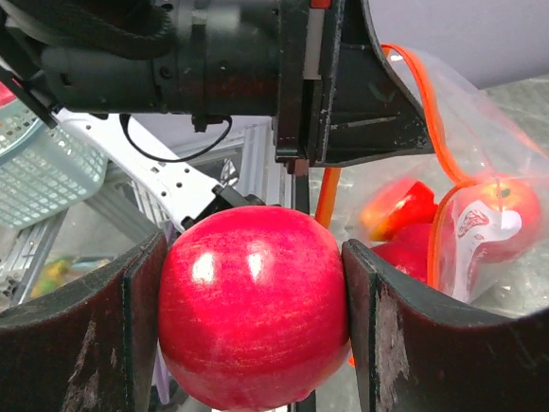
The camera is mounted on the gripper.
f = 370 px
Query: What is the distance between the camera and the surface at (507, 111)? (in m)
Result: 0.512 meters
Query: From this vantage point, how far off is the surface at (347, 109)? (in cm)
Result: 18.9 centimeters
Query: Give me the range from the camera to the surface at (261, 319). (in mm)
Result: 114 millimeters
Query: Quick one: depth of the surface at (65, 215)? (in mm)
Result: 775 millimeters
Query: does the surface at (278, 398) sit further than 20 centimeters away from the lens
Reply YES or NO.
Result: NO
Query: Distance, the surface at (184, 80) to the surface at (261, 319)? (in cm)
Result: 10.8 centimeters
